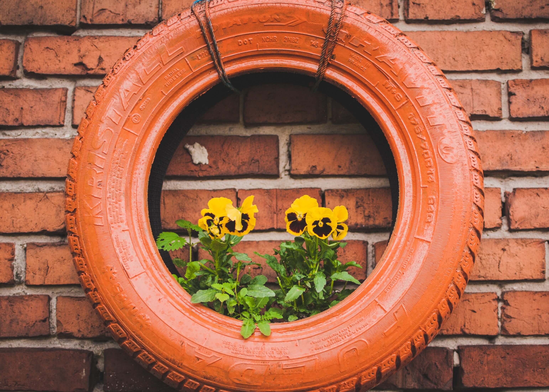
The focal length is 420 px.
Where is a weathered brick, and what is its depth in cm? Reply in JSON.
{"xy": [267, 247], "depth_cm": 70.6}
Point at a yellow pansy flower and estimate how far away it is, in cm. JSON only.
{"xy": [298, 214], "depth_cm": 56.7}
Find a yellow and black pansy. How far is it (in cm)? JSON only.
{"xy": [240, 218], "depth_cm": 55.2}
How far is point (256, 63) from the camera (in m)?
0.60
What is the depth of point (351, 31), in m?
0.59
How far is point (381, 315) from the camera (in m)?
0.55
